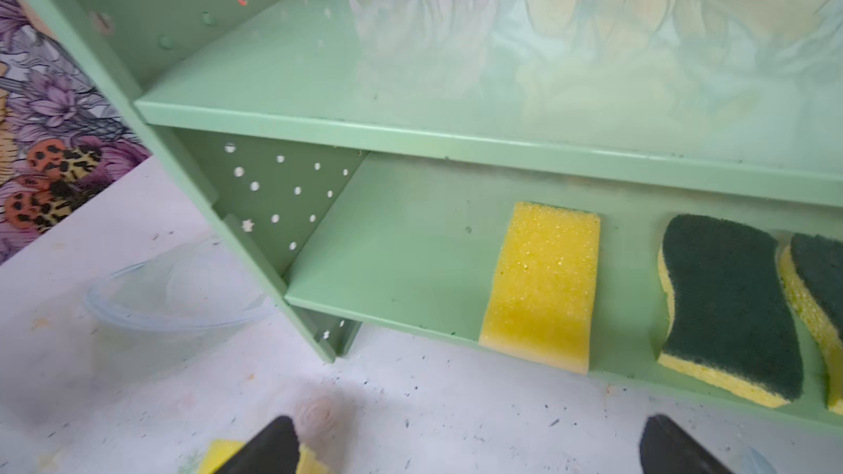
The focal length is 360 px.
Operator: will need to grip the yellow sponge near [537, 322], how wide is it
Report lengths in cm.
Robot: 6.6 cm
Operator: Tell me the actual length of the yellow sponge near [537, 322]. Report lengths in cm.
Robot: 11.2 cm
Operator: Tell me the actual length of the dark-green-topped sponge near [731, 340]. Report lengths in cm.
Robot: 11.2 cm
